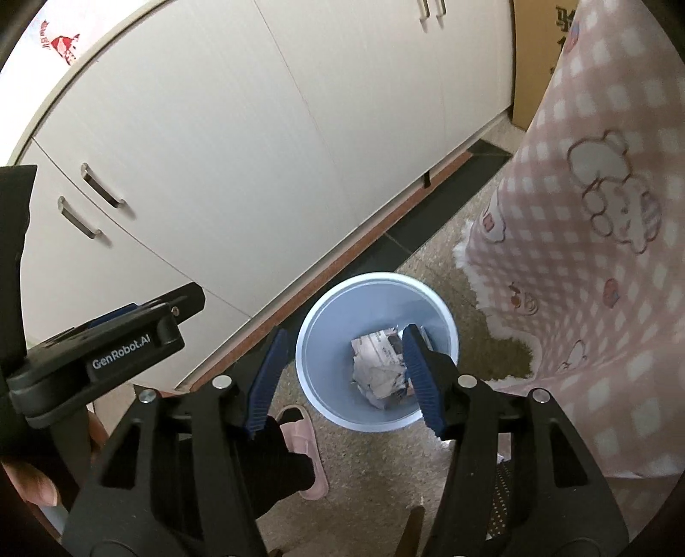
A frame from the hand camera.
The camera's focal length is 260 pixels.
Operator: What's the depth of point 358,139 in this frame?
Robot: approx. 521 mm
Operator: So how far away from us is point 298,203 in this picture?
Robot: approx. 536 mm
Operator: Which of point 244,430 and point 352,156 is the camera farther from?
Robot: point 352,156
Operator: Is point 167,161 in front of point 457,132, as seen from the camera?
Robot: yes
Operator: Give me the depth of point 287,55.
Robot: approx. 315 mm
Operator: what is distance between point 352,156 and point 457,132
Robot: approx. 425 mm
